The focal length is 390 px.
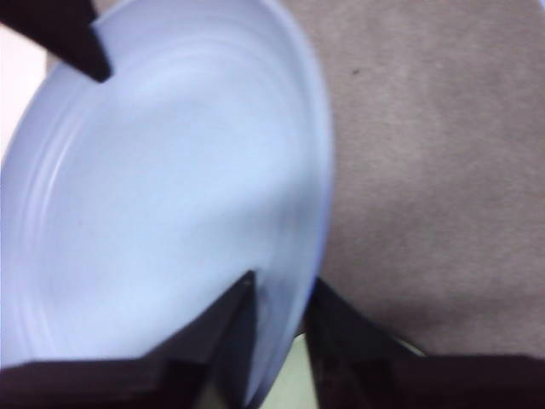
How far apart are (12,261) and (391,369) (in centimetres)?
21.4

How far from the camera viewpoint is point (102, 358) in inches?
7.01

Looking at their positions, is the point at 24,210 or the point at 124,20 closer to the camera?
the point at 124,20

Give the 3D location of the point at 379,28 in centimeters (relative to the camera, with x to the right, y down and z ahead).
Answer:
(8.1, -14.2, 31.3)

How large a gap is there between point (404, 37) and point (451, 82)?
0.056 meters

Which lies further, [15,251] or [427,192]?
[427,192]

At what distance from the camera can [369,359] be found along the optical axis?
78 millimetres

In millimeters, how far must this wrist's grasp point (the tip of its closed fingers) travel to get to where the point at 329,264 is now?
205

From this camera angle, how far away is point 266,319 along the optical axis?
0.139 metres

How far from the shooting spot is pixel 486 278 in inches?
9.71

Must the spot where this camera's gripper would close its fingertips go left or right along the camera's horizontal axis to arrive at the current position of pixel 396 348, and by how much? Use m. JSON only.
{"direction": "right", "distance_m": 0.024}

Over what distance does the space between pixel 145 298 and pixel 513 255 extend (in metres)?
0.214

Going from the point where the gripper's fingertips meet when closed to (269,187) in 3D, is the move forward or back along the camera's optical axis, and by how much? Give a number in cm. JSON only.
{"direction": "forward", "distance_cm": 3.7}

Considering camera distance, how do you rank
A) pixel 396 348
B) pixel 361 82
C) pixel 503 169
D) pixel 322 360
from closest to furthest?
1. pixel 396 348
2. pixel 322 360
3. pixel 503 169
4. pixel 361 82

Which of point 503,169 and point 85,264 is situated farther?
point 503,169

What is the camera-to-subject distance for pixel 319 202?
0.146 m

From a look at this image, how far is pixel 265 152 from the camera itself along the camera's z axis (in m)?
0.163

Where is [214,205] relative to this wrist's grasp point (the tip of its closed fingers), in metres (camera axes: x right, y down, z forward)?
(-0.030, -0.029, 0.048)

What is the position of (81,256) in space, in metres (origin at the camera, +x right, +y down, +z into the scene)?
(-0.101, 0.027, 0.199)

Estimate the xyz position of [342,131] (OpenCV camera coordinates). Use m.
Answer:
(0.054, -0.062, 0.326)

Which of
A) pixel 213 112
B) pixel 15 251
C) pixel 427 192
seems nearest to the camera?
pixel 213 112

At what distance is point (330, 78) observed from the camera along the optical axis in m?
0.340

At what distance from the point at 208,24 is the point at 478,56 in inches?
7.36

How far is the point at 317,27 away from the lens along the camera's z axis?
0.355m

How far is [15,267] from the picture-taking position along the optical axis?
0.204m

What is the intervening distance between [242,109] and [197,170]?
0.035 meters

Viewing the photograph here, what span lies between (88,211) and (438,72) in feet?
0.811
